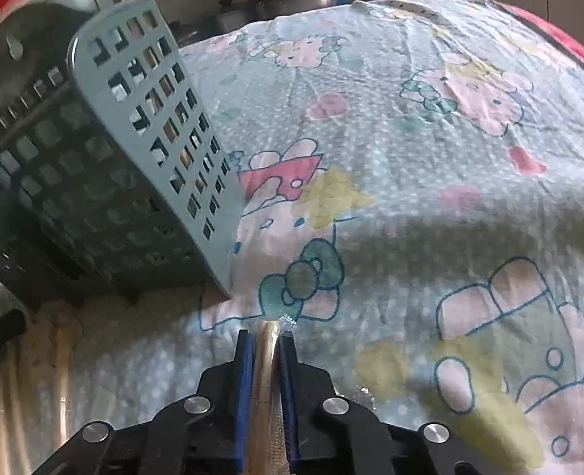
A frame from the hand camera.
Q1. Estimate the camera's range to pixel (223, 38).
A1. ~17.2 in

Q2. From this vantage point, how far off is pixel (203, 224)?
A2. ~5.1 in

Q3. How far does pixel (443, 279) lie from the point of view of this shot?
A3. ~4.7 in

Q4. how far between pixel (408, 168) and pixel (274, 428)
A4. ~5.4 in

Q5. What depth would a depth sensor at the camera report for pixel (274, 428)?
A5. ~3.9 in

Q6. Between pixel (443, 279) and pixel (504, 297), what's the distance?
A6. ~1.1 in

Q7. Is pixel (408, 168) out past 10 in from the camera?
A7. nope

